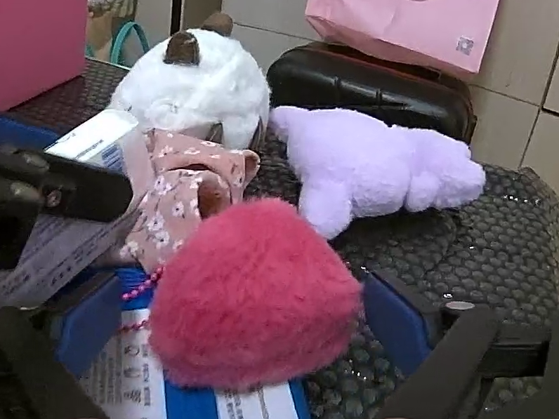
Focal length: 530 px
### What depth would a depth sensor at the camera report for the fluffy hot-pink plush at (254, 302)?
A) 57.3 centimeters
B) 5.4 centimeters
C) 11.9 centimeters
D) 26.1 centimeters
C

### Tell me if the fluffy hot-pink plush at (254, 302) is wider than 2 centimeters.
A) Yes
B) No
A

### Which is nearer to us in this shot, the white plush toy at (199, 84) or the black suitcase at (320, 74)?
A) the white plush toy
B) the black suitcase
A

